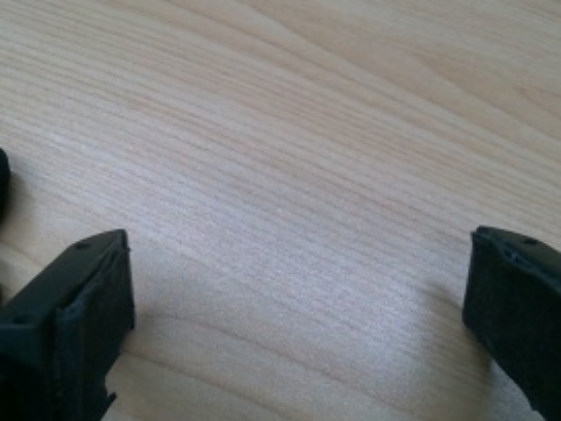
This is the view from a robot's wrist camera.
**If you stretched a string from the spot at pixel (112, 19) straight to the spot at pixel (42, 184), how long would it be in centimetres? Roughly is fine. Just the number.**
7

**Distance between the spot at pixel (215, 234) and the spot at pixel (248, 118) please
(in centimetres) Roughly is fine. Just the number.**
4

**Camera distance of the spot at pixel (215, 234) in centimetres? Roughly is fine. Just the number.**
11

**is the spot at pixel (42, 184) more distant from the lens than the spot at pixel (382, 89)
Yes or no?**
No

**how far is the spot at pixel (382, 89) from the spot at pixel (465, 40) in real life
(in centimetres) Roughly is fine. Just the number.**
4

